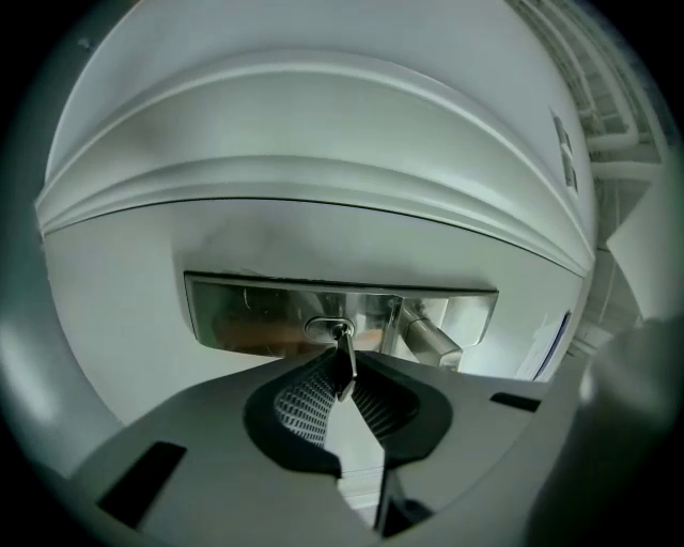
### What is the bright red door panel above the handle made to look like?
The panel isn't red; it's whitish.

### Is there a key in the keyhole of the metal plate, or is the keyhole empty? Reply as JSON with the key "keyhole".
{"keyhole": "key inserted"}

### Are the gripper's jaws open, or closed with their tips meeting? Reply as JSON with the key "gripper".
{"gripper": "open"}

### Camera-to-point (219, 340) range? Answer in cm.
Roughly 10.8 centimeters.

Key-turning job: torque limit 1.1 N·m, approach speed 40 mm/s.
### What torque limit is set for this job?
The torque limit is set to 1.1 N·m.

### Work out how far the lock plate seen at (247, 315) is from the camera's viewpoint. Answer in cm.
I'd estimate 10.6 centimeters.

